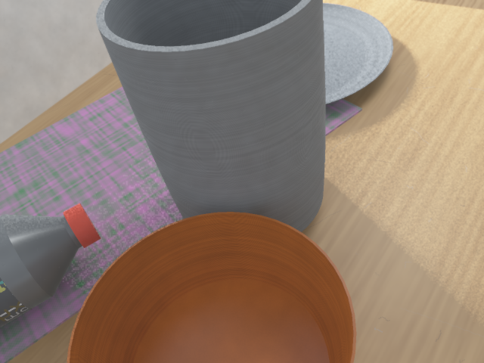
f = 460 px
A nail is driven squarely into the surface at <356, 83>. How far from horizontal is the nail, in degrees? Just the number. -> 69
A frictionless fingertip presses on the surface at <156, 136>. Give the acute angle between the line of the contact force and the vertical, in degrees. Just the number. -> 89
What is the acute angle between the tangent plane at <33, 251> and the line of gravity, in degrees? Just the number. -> 36
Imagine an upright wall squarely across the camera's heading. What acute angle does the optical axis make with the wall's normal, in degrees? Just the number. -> 45
